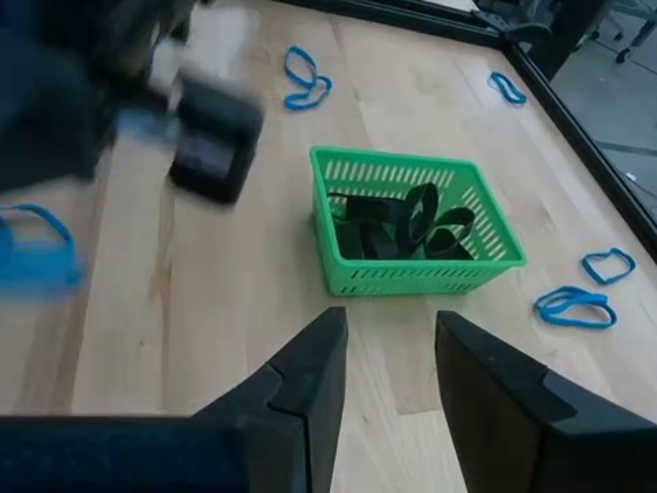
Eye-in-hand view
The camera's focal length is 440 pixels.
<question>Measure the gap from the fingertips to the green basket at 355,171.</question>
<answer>26.5 cm</answer>
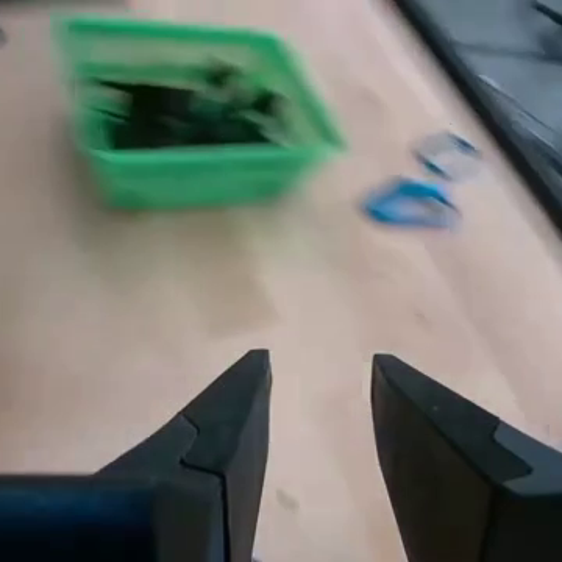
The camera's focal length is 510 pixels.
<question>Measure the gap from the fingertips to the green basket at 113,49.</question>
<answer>28.1 cm</answer>
